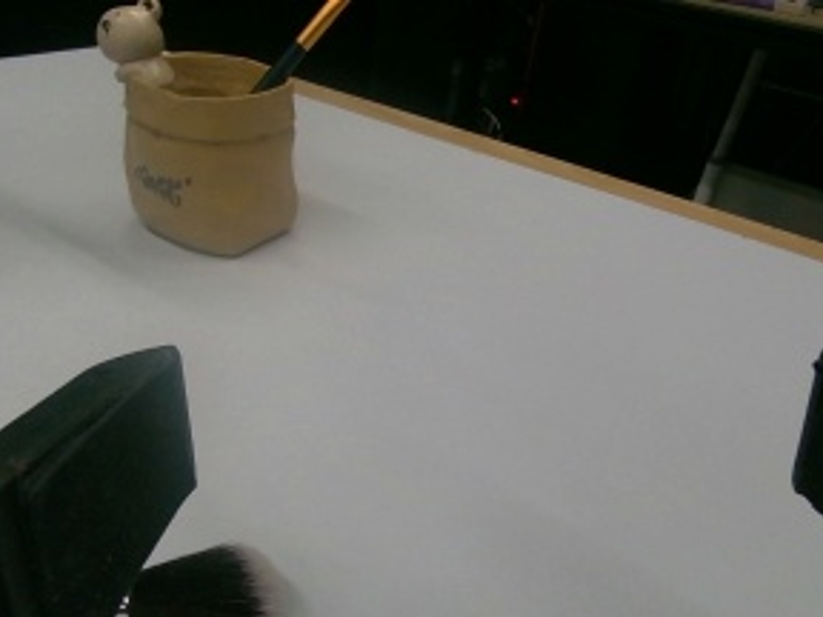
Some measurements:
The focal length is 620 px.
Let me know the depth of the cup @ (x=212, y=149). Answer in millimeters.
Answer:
272
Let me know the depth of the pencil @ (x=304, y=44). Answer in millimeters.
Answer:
289
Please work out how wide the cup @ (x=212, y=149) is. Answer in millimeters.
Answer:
78
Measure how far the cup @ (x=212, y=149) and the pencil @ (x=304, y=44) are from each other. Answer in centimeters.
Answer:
6.8
